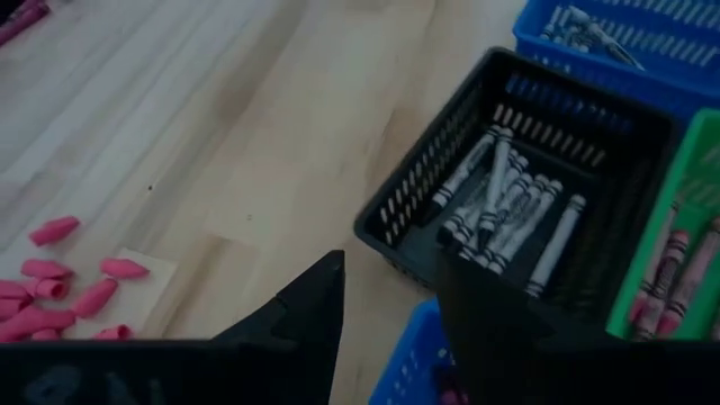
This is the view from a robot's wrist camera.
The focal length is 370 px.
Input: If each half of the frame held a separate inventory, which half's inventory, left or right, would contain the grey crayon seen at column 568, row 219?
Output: right
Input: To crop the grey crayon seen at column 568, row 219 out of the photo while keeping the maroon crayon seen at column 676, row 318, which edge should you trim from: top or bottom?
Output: top
